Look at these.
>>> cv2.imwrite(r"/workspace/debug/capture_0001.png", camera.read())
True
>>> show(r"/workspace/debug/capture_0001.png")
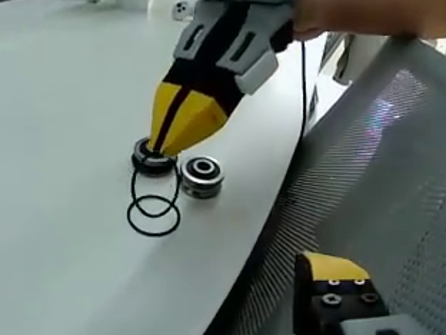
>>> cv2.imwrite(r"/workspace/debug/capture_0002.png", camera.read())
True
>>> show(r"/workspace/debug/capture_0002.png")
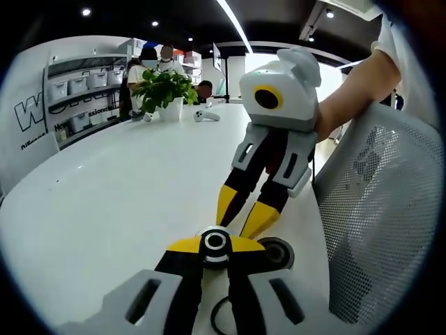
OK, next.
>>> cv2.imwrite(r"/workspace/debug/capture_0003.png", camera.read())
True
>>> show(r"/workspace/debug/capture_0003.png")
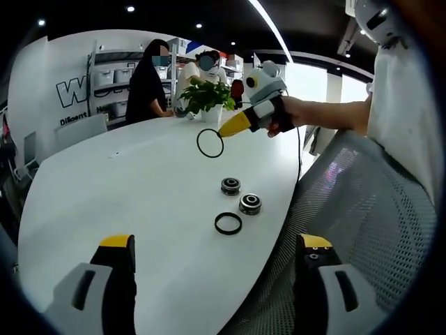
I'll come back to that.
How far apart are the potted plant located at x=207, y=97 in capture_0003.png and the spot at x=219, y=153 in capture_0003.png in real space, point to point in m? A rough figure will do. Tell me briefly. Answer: Estimated: 0.52 m.
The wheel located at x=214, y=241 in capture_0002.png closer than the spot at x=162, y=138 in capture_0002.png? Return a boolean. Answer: true
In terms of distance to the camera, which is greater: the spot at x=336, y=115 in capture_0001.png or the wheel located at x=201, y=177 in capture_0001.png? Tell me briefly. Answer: The spot at x=336, y=115 in capture_0001.png is further away.
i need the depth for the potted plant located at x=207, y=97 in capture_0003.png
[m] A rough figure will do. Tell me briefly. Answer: Looks like 0.82 m.
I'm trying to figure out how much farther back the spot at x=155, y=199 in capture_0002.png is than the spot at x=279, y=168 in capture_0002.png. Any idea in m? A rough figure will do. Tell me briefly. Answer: Close to 0.06 m.
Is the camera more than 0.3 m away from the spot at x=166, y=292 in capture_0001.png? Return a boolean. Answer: false
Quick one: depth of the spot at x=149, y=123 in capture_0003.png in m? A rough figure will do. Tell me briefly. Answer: It's about 0.99 m away.
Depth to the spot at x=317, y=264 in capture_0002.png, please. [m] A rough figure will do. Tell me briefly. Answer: I'd say 0.10 m.
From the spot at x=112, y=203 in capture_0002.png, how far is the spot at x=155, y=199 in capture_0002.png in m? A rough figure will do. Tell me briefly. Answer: ~0.08 m
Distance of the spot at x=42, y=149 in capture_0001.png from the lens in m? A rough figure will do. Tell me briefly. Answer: About 0.27 m.
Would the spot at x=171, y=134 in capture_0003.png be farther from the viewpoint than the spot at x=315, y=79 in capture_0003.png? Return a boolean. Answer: false
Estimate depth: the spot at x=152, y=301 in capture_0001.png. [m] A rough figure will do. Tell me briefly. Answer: Approximately 0.19 m.
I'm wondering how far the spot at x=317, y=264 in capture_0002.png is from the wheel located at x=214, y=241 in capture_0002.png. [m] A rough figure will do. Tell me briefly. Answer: 0.11 m or so.
